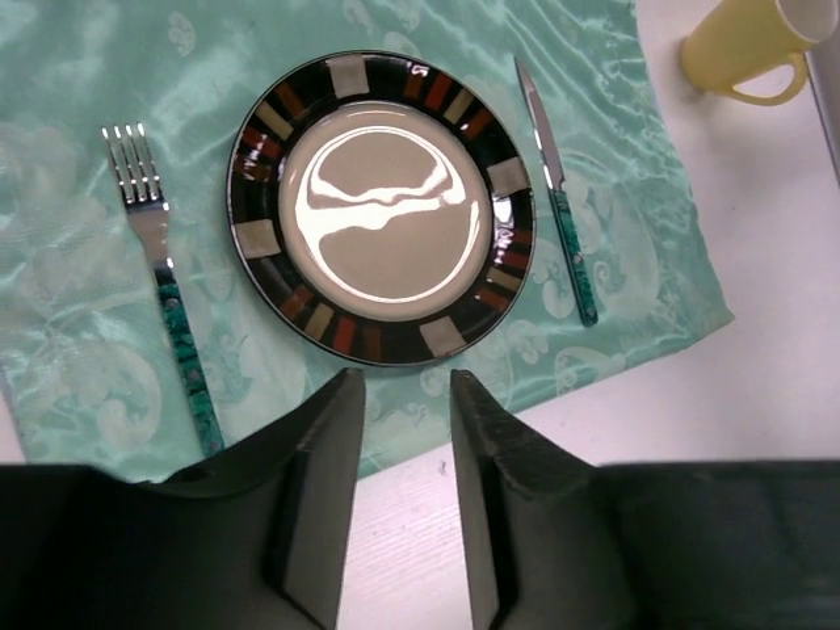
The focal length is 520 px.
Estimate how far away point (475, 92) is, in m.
0.411
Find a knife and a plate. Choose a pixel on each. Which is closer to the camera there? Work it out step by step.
Knife: pixel (561, 210), depth ≈ 43.2 cm
Plate: pixel (381, 200), depth ≈ 37.0 cm
Comparison: 37.0 < 43.2
Closer to the camera: plate
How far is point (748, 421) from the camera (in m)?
0.494
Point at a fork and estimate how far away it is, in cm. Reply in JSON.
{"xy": [129, 154], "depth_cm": 31.6}
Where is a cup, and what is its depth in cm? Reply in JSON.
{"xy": [748, 38], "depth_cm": 44.1}
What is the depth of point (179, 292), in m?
0.321
